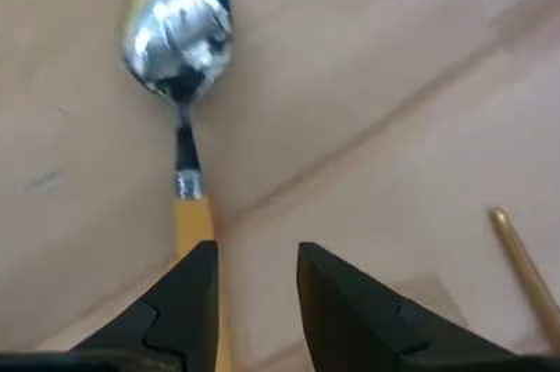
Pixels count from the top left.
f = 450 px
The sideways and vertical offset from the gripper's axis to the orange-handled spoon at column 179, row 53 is 24 mm left and 44 mm up.
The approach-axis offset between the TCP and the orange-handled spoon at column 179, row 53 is 70 mm.
